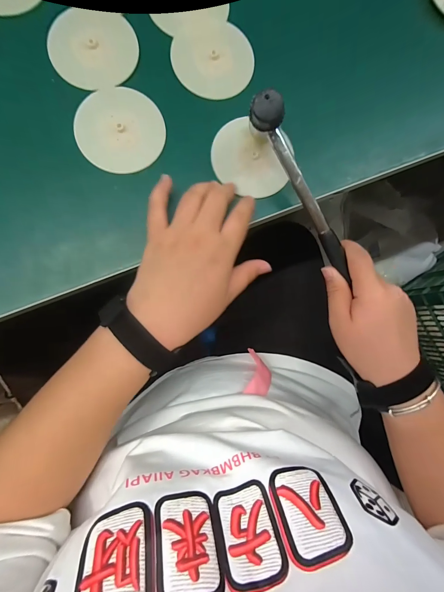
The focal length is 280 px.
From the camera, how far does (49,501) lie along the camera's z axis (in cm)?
22.5

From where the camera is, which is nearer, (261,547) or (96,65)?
(261,547)

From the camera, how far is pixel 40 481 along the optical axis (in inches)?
8.56

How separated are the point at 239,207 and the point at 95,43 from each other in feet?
0.731

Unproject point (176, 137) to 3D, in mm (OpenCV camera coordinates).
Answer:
(-48, -164, 293)

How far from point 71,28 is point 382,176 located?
353 mm

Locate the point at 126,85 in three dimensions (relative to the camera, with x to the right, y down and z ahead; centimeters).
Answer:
(-9.7, -21.3, 28.6)

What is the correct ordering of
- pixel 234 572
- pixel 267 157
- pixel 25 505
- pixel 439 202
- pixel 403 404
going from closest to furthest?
pixel 234 572, pixel 25 505, pixel 403 404, pixel 267 157, pixel 439 202

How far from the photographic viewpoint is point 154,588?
0.497ft

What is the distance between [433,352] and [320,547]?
940mm

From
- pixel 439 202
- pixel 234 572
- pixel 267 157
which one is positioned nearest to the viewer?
pixel 234 572

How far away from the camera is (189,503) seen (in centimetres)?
19.0

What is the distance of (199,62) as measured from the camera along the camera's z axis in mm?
293

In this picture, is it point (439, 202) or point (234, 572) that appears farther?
point (439, 202)

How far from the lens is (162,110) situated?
29.0 cm

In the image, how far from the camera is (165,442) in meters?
0.250

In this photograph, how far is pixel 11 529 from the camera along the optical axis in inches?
8.02

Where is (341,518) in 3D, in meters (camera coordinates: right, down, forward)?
(0.076, 0.142, 0.180)

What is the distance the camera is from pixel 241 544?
0.595 feet

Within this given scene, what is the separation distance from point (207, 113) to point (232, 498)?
0.352m

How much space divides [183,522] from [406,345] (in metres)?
0.234

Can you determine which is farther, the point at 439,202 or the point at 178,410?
the point at 439,202

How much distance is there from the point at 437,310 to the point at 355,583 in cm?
90.0
